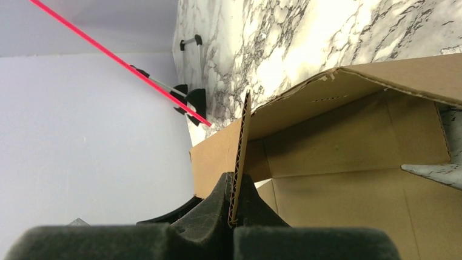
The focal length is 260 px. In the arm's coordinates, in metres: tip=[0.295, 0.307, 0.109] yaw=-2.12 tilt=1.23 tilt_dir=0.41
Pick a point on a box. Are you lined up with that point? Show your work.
Box: pixel (351, 125)
Where the gripper would land if lowered vertically: (359, 157)
Error right in the picture ≈ -0.008 m
Error up in the picture ≈ 0.021 m
Picture right, in the arm's axes = (cos(yaw), sin(yaw)) = (cos(-2.12), sin(-2.12)) = (-0.522, -0.853)
Picture up, in the arm's axes = (-sin(yaw), cos(yaw)) = (0.853, -0.522)
Move = error right × picture right + error up × picture up = -0.008 × (-0.522, -0.853) + 0.021 × (0.853, -0.522) = (0.022, -0.004) m
Goal = tip + move = (0.295, 0.307) + (0.022, -0.004) = (0.317, 0.303) m
Length of the move = √(0.022² + (-0.004)²) = 0.022 m
Lined up (within 0.02 m)? 0.022 ≥ 0.02, so no
